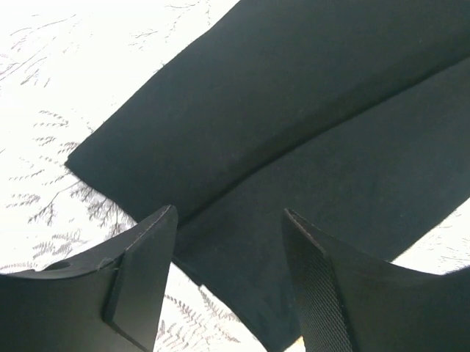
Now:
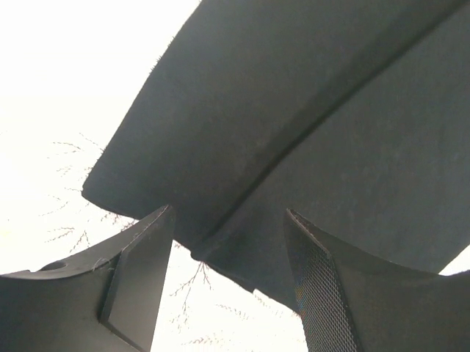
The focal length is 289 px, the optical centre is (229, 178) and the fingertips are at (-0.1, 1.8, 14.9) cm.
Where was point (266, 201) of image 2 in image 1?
[231, 207]
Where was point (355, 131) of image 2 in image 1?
[312, 162]
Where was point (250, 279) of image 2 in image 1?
[202, 273]
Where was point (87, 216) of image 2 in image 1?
[58, 189]
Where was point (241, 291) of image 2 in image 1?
[190, 285]
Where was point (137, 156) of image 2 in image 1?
[124, 143]
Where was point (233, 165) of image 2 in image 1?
[207, 169]
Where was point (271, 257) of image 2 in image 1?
[224, 256]
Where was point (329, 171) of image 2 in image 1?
[287, 191]
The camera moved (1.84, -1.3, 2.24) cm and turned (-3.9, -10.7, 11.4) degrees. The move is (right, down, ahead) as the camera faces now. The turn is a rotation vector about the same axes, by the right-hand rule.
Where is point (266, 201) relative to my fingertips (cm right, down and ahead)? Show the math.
Same point in image 1: (231, 207)
Lens distortion: small
Without the rotation = (231, 207) rotated by (3.9, 10.7, -11.4) degrees = (289, 181)
Parallax in x = 289 − 266 = 23 px
Pixels from centre = 289 − 229 = 60 px
Depth = (focal length × move right − pixels from centre × move ahead) / parallax = (289 × 1.84 − 60 × 2.24) / 23 = (531.76 − 134.4) / 23 = 397.36 / 23 = 17.3 cm
Right of the camera = (x − centre x) × depth / focal length = (266 − 229) × 17.3 / 289 = 2.2 cm
Down from the camera = (y − centre y) × depth / focal length = (201 − 178) × 17.3 / 289 = 1.4 cm
Offset = (right, down, depth) − fingertips = (2.2, 1.4, 17.3) − (-0.1, 1.8, 14.9) = (2.3, -0.4, 2.4) cm
Is that point where the fingertips would close? no
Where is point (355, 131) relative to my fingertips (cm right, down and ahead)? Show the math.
Same point in image 1: (312, 162)
Lens distortion: small
Without the rotation = (312, 162) rotated by (3.9, 10.7, -11.4) degrees = (368, 117)
Parallax in y = 117 − 131 = -14 px
Pixels from centre = 117 − 178 = -61 px
Depth = (focal length × move down − pixels from centre × move ahead) / parallax = (289 × (-1.3) − (-61) × 2.24) / (-14) = (-375.7 − (-136.64)) / (-14) = -239.06 / (-14) = 17.1 cm
Right of the camera = (x − centre x) × depth / focal length = (355 − 229) × 17.1 / 289 = 7.5 cm
Down from the camera = (y − centre y) × depth / focal length = (131 − 178) × 17.1 / 289 = -2.8 cm
Offset = (right, down, depth) − fingertips = (7.5, -2.8, 17.1) − (-0.1, 1.8, 14.9) = (7.6, -4.6, 2.2) cm
Is that point where the fingertips would close? no
